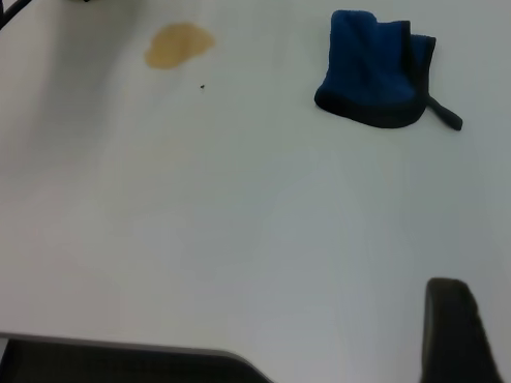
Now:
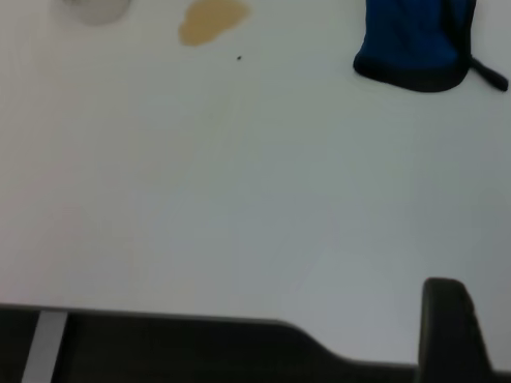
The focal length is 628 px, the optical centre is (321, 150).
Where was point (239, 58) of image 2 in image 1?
[202, 87]
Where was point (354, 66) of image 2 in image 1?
[315, 100]
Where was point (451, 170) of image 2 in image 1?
[405, 203]
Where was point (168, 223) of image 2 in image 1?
[120, 245]
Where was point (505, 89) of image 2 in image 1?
[459, 128]
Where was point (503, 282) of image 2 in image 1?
hidden
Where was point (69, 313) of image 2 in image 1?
[10, 339]
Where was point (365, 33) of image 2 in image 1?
[328, 68]
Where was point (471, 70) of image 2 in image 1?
[427, 109]
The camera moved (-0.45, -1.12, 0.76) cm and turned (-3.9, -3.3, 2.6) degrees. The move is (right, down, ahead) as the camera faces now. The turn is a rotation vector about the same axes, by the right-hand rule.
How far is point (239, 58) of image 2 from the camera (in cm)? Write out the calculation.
In image 1: (202, 87)
Lens distortion: small
Without the rotation = (202, 87) rotated by (3.9, 3.3, -2.6) degrees = (235, 49)
Disparity in y = 49 - 58 = -9 px, too small to triangulate
Depth: about 59.0 cm
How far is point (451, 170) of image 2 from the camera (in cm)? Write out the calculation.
In image 1: (405, 203)
Lens distortion: small
Without the rotation = (405, 203) rotated by (3.9, 3.3, -2.6) degrees = (443, 156)
Disparity in y = 156 - 170 = -14 px
Pixels from centre = 156 - 150 = 6 px
Depth = (focal length * move down - pixels from centre * move ahead) / disparity = (628 * (-1.12) - 6 * 0.76) / (-14) = (-703.36 - 4.56) / (-14) = -707.92 / (-14) = 50.6 cm
